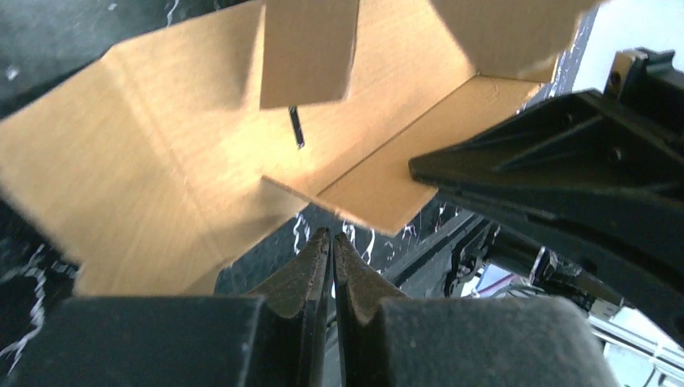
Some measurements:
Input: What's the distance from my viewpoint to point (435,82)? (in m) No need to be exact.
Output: approx. 0.22 metres
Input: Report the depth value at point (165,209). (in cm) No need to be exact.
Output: approx. 12 centimetres
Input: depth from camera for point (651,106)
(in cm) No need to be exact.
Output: approx. 14 centimetres
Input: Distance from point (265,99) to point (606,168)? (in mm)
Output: approx. 133 millimetres
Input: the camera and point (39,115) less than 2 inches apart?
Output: nope
